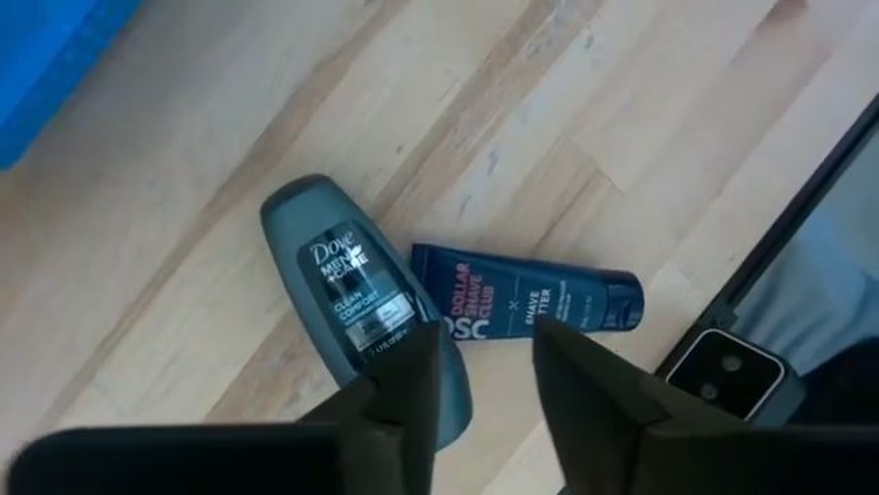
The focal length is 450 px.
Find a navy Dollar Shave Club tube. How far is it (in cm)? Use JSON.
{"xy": [529, 303], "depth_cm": 18.8}
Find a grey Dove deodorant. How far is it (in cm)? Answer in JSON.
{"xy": [344, 281], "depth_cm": 14.9}
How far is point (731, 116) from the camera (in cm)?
21.9
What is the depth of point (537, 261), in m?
0.19
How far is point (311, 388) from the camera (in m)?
0.19
